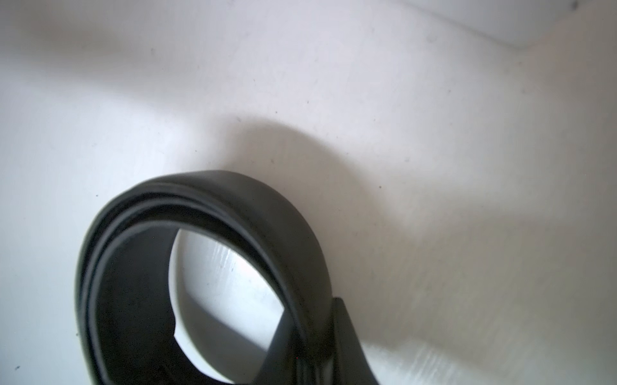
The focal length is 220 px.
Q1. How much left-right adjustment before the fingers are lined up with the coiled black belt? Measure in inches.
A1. left 4.0

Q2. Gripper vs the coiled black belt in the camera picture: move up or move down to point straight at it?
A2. down

